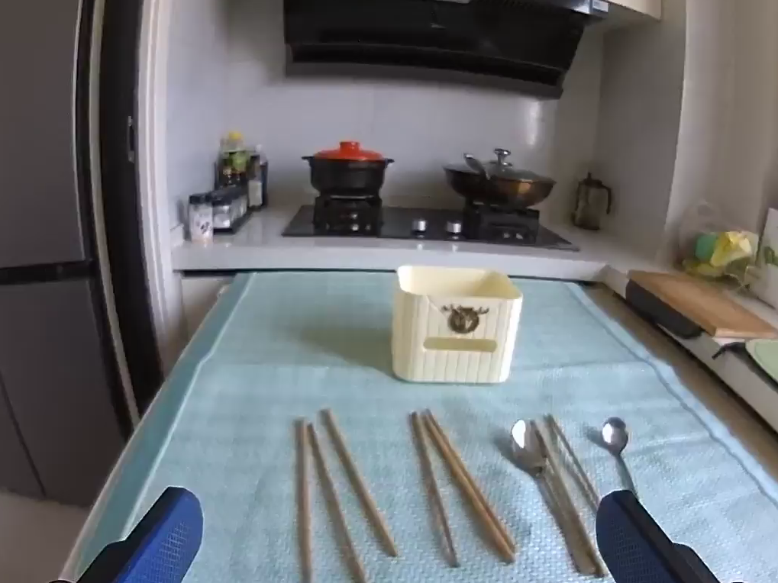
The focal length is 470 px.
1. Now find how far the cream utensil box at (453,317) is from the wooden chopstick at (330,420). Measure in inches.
The vector from the wooden chopstick at (330,420) to the cream utensil box at (453,317) has a length of 7.8 in.
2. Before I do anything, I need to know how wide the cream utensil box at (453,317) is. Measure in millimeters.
The cream utensil box at (453,317) measures 162 mm across.
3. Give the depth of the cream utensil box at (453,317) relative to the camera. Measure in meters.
The distance between the lens and the cream utensil box at (453,317) is 0.588 m.
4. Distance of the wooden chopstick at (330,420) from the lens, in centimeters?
Seen from the camera, the wooden chopstick at (330,420) lies at a depth of 54.3 cm.
